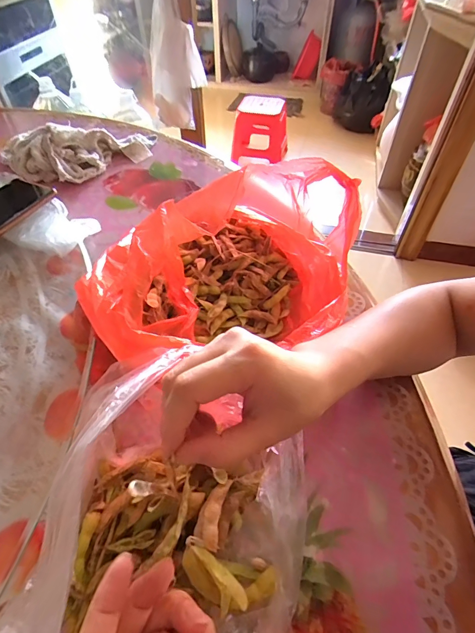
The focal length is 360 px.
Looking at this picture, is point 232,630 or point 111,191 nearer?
point 232,630

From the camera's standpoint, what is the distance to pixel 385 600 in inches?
9.39

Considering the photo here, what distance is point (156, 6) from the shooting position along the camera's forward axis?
3.342 ft

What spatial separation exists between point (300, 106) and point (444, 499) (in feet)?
9.254

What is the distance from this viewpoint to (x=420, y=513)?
0.891 ft

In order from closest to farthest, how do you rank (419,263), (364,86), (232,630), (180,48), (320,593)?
(232,630) → (320,593) → (180,48) → (419,263) → (364,86)

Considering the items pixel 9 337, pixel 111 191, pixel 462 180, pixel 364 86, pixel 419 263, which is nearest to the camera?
pixel 9 337

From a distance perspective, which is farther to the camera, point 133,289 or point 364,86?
point 364,86

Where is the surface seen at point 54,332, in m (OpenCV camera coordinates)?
(-0.190, 0.016, 0.370)

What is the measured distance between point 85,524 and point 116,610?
0.214ft

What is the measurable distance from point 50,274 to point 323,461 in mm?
361

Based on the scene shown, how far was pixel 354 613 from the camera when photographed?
0.234 m

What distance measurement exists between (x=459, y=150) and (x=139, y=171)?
125.1 cm

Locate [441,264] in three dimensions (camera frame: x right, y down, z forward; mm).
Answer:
(863, -218, 1507)

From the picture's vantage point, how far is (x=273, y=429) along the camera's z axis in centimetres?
20.3

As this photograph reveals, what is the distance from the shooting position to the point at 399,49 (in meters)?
1.975

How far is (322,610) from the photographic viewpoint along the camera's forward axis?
0.235 metres

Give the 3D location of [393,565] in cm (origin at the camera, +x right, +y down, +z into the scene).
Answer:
(10.9, 17.5, 25.0)

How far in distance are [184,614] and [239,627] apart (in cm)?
6.6

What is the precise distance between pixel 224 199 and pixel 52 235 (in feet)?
0.704

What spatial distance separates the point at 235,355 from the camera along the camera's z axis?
7.54 inches

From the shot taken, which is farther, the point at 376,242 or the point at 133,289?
the point at 376,242

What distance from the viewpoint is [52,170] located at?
0.547m
